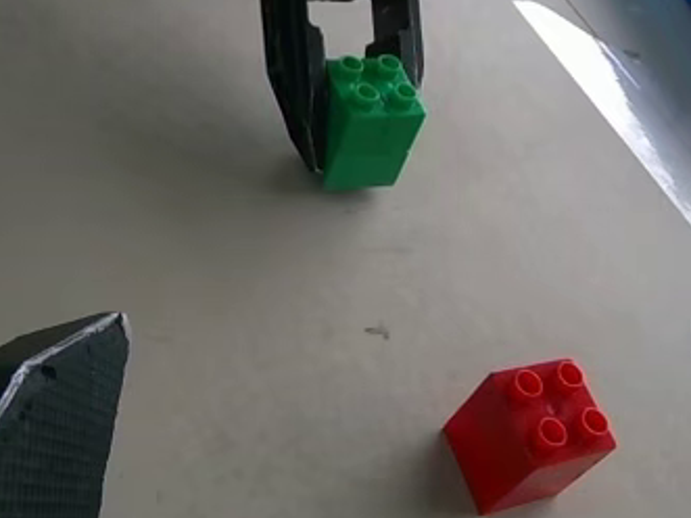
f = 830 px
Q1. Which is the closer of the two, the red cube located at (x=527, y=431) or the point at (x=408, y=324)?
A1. The red cube located at (x=527, y=431).

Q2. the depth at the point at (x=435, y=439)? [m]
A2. 0.258m.

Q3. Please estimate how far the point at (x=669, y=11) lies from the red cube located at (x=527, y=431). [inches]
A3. 13.8in.

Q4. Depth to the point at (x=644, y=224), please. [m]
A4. 0.354m.

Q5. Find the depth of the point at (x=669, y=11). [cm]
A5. 48.3cm.

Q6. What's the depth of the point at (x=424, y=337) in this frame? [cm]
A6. 28.1cm.

